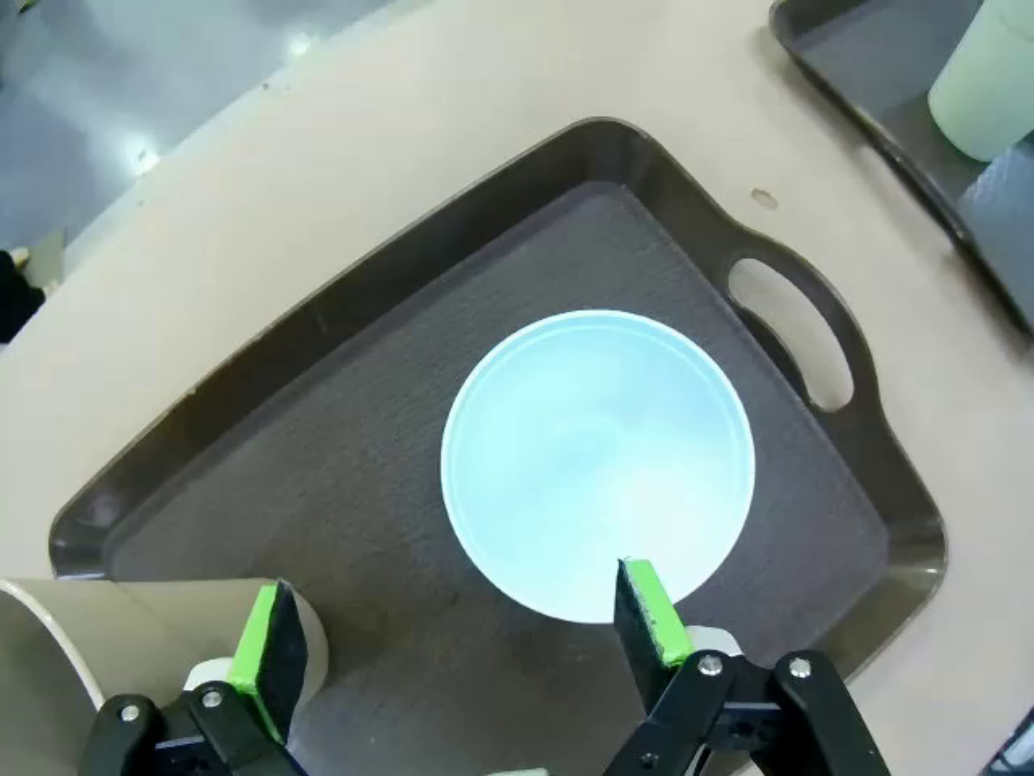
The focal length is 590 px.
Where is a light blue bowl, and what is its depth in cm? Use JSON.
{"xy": [598, 461], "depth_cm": 20.9}
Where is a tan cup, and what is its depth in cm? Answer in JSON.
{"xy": [71, 645], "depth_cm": 9.7}
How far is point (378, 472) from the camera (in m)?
0.26
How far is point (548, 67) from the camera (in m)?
0.31
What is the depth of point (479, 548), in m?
0.20
